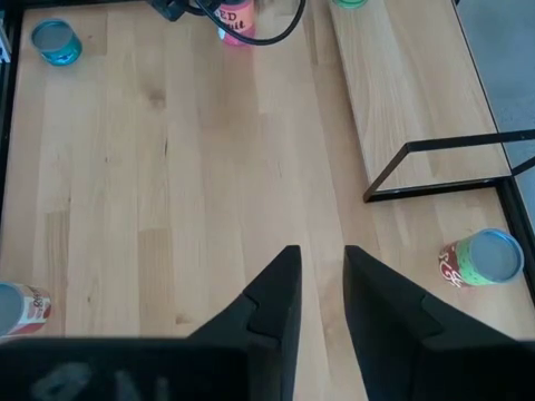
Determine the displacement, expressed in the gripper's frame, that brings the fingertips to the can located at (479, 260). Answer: Right 22.1 centimeters, down 16.2 centimeters, forward 27.4 centimeters.
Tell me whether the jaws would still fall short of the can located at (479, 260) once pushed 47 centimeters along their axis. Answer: No.
